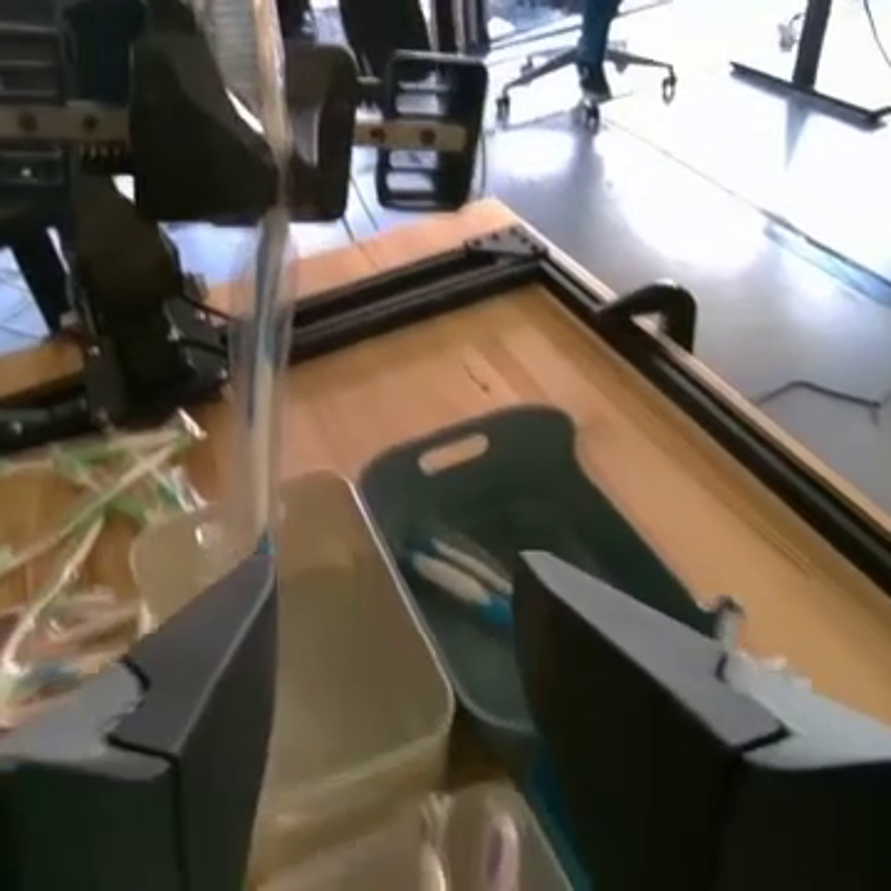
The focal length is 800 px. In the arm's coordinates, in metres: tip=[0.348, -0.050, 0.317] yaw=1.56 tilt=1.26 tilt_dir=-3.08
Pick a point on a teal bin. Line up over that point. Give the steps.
Teal bin: at (518, 496)
Going straight down, the gripper lands: below the picture
Gap right in the picture ≈ 0.052 m
Gap up in the picture ≈ 0.322 m
Picture right, in the arm's axes = (cos(yaw), sin(yaw)) = (cos(1.56), sin(1.56)) = (0.011, 1.000)
Picture up, in the arm's axes = (-sin(yaw), cos(yaw)) = (-1.000, 0.011)
Move = gap right × picture right + gap up × picture up = 0.052 × (0.011, 1.000) + 0.322 × (-1.000, 0.011) = (-0.321, 0.056) m
Target = tip + move = (0.348, -0.050) + (-0.321, 0.056) = (0.027, 0.006) m
Distance to move = √((-0.321)² + 0.056²) = 0.326 m
Lined up before moving (within 0.02 m)? 0.326 ≥ 0.02, so no
